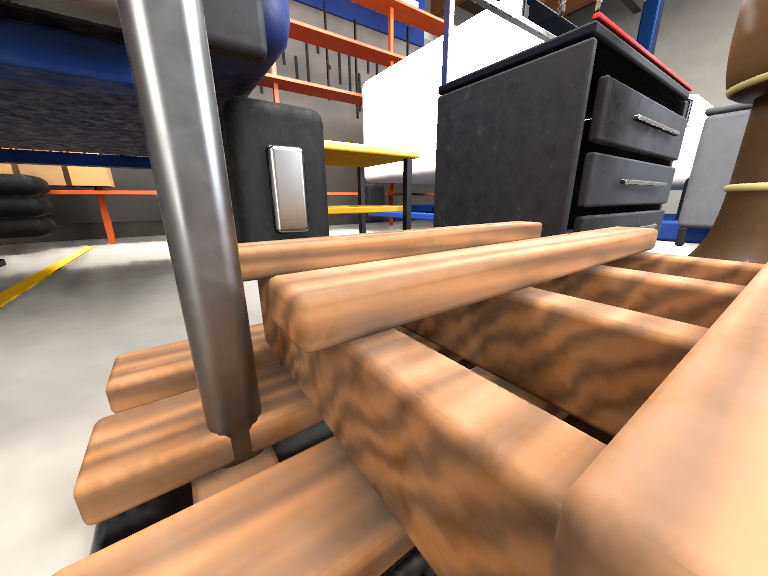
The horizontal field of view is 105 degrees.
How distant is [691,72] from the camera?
5.270 meters

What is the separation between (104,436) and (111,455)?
40 millimetres

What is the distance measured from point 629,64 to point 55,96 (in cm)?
199.1

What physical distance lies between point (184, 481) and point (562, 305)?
46.0 centimetres

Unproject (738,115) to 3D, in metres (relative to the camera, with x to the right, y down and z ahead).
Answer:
(2.895, -1.409, 2.433)

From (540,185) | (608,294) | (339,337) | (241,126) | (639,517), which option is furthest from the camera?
(540,185)

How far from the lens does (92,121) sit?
52.98 inches

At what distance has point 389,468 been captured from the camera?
0.745ft

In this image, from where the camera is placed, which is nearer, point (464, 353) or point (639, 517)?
point (639, 517)

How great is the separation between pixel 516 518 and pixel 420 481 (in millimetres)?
74

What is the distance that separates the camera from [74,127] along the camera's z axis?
1450 mm

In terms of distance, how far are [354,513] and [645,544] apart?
23.9 cm

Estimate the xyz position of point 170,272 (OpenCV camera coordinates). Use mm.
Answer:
(-1416, -103, 1976)

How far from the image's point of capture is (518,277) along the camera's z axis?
381mm

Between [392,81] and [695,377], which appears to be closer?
[695,377]

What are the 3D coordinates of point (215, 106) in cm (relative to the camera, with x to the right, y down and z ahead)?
(-15.3, -16.4, 27.0)

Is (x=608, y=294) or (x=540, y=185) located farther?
(x=540, y=185)

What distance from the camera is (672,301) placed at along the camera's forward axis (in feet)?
1.439

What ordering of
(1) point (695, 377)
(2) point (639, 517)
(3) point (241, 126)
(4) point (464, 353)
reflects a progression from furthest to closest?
(3) point (241, 126)
(4) point (464, 353)
(1) point (695, 377)
(2) point (639, 517)

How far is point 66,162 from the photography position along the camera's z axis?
80.25 inches

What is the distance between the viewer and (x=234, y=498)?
0.259 metres

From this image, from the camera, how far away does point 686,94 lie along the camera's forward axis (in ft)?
4.540

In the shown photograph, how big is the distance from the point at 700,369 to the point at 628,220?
1457 millimetres
